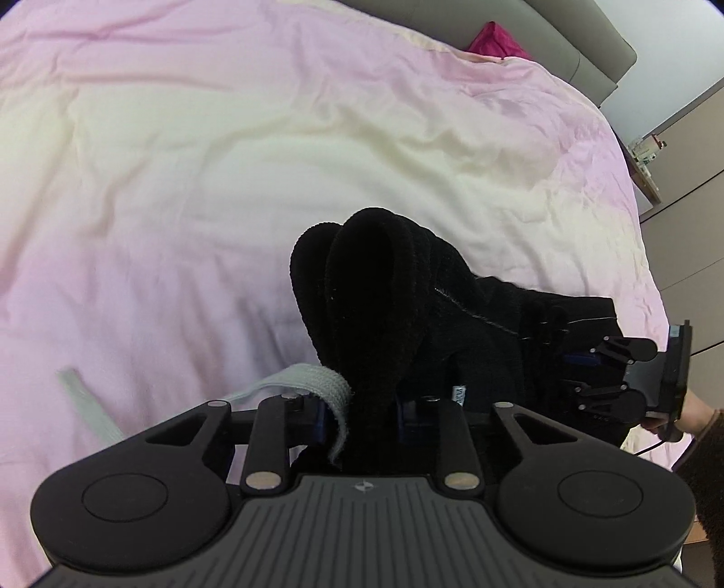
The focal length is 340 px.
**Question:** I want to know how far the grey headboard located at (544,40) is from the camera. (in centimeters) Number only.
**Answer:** 65.7

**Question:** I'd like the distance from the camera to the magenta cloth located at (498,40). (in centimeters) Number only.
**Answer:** 60.7

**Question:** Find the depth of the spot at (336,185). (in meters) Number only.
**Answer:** 0.287

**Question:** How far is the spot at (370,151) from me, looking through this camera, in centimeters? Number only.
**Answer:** 31.3

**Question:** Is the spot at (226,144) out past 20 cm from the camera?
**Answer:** Yep

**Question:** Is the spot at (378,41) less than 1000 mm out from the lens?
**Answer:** Yep

